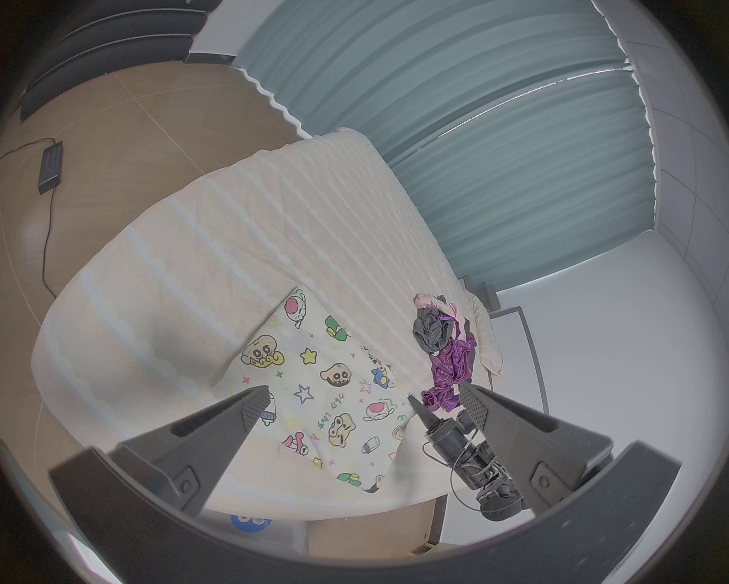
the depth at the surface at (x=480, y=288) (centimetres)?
202.8 centimetres

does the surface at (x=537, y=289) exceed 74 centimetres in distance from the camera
yes

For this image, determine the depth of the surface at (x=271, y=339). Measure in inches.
8.8 inches

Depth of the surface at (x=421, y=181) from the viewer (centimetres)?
137.7 centimetres

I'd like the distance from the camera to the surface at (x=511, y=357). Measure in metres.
1.425 metres

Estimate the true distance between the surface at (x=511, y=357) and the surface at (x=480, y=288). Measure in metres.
0.862 metres

